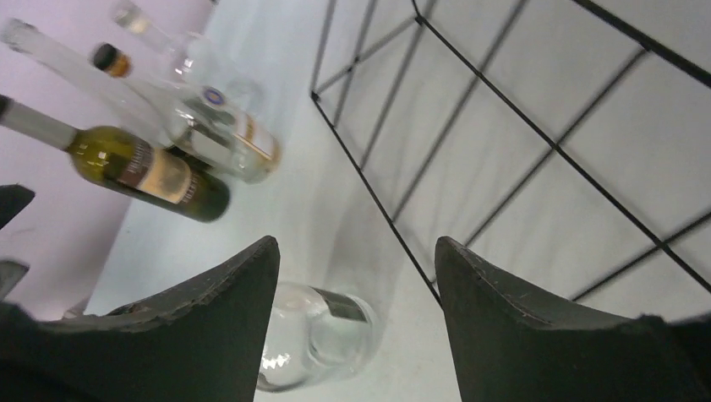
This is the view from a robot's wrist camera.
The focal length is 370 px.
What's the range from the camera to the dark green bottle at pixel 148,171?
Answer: ~17.7 inches
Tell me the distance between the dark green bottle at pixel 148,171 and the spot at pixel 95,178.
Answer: ~2.2 inches
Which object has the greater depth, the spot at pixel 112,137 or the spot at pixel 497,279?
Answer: the spot at pixel 112,137
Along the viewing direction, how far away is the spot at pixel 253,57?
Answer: ~26.5 inches
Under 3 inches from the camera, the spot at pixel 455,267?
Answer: no
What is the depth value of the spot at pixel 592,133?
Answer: ~15.0 inches
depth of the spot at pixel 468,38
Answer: ~19.1 inches
